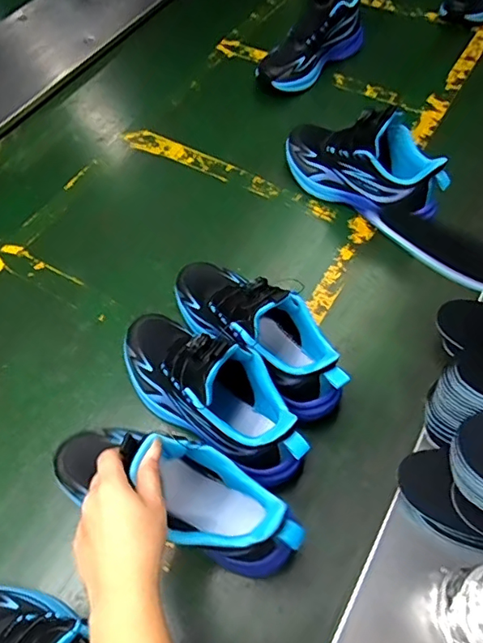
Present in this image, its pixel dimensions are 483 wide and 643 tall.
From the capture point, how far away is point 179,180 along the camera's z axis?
787 mm

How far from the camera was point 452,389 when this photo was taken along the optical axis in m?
0.480

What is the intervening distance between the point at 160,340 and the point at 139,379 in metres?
0.049

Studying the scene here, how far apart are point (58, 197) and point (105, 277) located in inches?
7.26

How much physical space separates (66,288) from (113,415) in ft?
0.658

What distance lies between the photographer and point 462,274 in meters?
0.358

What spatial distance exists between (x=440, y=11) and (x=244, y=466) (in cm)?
94.5

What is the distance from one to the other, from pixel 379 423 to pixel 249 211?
0.365 metres

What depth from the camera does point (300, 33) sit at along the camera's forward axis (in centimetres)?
82.0

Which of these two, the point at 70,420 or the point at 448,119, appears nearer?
the point at 70,420

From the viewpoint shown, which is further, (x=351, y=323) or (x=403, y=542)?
(x=351, y=323)

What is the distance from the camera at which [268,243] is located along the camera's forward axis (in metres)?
0.723

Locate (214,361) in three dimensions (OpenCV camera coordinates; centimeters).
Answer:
(-2.4, 3.6, 44.9)

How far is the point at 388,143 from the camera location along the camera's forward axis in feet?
2.251

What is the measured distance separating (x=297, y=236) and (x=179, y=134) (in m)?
0.299

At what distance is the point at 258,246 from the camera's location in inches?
28.36

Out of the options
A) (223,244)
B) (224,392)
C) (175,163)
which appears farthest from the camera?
(175,163)

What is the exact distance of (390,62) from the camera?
106.0 centimetres

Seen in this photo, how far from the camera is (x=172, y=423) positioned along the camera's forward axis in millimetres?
563

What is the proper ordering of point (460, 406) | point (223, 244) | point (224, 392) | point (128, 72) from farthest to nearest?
point (128, 72), point (223, 244), point (224, 392), point (460, 406)

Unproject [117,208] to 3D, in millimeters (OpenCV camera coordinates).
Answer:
(-185, -168, 751)

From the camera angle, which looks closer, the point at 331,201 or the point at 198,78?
the point at 331,201

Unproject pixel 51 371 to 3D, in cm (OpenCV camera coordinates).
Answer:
(-23.0, 6.0, 61.3)
